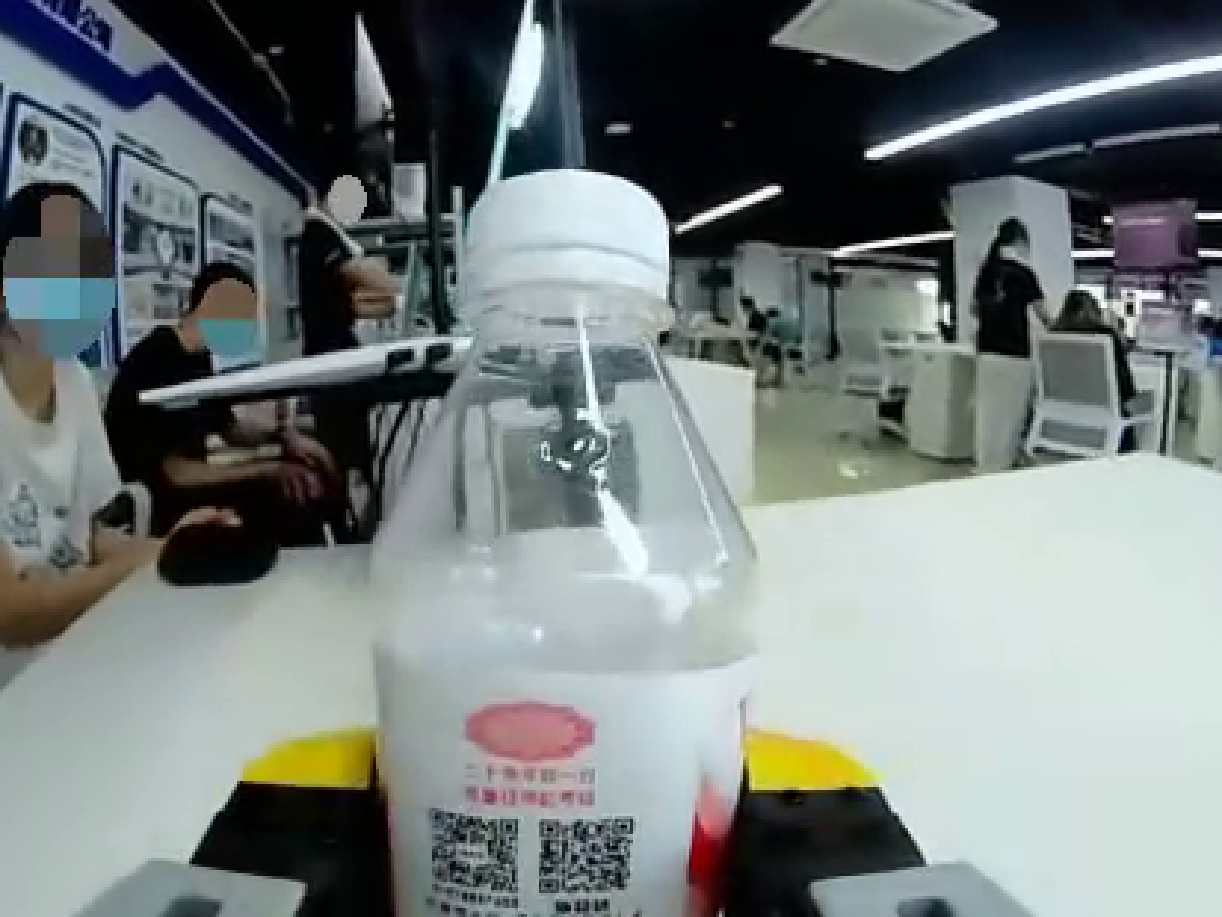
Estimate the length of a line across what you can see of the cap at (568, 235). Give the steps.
Physical span ≈ 3.4 cm
Edges: (468, 237), (666, 234)
Span in pixels = √((666 − 468)² + (237 − 234)²) = 198 px
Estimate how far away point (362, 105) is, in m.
1.24
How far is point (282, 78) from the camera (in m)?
3.32
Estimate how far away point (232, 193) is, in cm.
340.3
